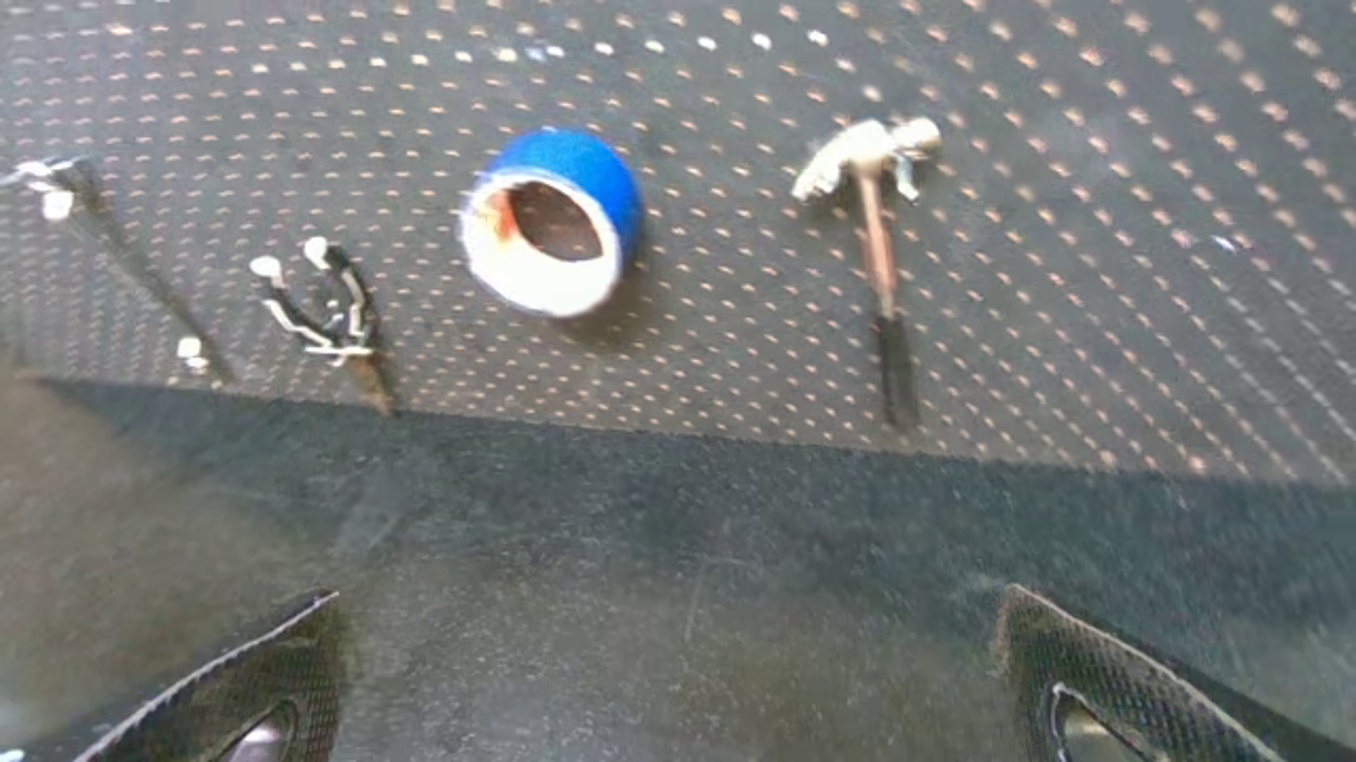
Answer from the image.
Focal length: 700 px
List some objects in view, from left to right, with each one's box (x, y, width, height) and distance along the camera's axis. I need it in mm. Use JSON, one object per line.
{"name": "black pegboard", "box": [0, 0, 1356, 483], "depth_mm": 344}
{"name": "pliers", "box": [250, 237, 144, 180], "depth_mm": 535}
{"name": "blue tape roll", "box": [462, 131, 182, 187], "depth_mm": 349}
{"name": "hammer", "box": [792, 119, 149, 311], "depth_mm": 339}

